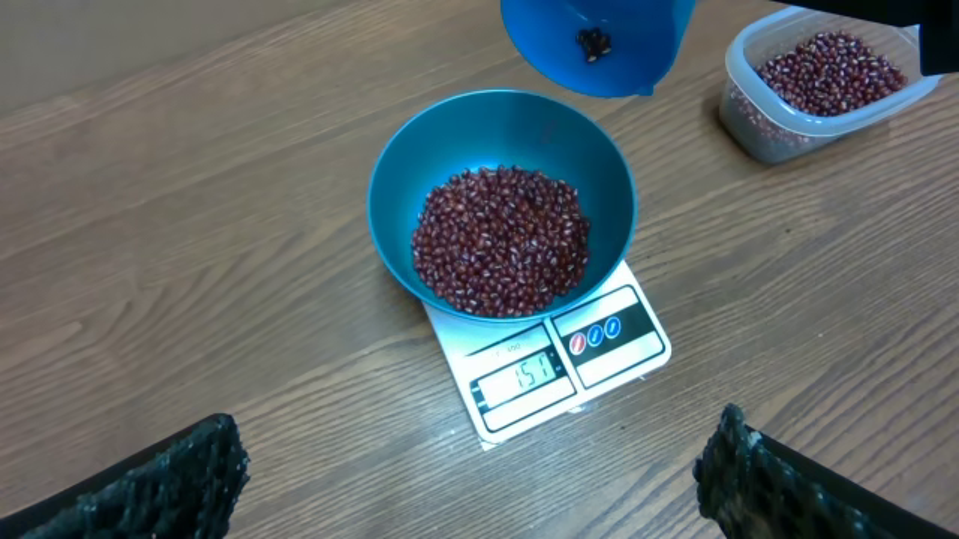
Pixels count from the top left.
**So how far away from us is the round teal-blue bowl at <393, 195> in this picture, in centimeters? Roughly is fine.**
33 cm.

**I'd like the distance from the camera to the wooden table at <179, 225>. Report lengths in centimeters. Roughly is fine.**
Roughly 42 cm from the viewpoint.

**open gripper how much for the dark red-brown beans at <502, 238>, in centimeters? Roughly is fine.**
It's about 12 cm across.

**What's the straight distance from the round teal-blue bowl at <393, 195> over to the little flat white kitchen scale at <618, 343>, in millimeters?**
About 190 mm apart.

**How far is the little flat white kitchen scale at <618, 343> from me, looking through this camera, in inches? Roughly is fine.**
About 14 in from the camera.

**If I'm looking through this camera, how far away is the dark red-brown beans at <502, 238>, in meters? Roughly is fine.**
Estimated at 0.34 m.

